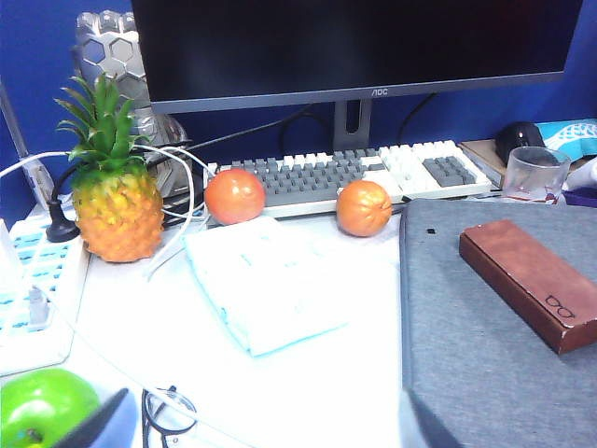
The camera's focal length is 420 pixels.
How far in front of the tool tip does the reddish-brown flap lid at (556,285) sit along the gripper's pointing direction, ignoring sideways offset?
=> 0.26 m
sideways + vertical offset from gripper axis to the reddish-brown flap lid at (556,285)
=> right 0.24 m / down 0.16 m
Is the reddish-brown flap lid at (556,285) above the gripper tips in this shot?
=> yes
